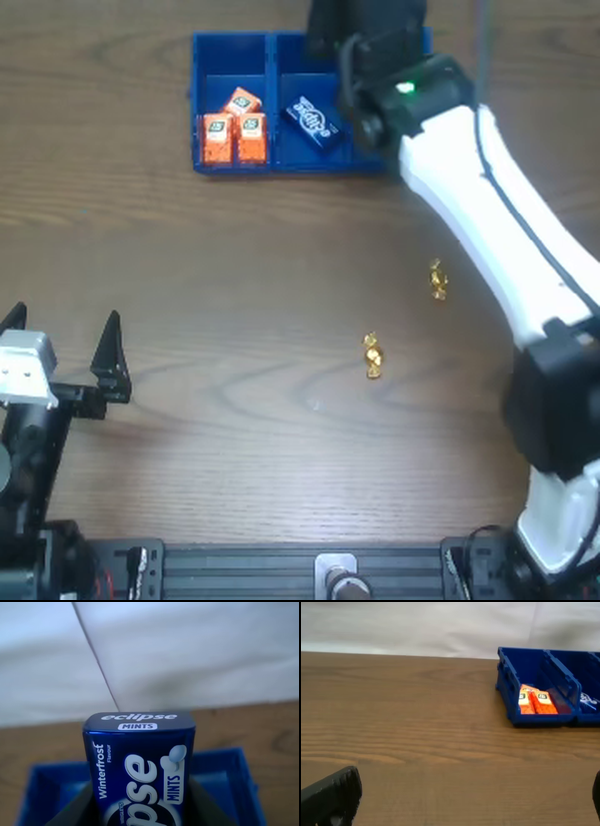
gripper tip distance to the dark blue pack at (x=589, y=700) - 40.6 cm
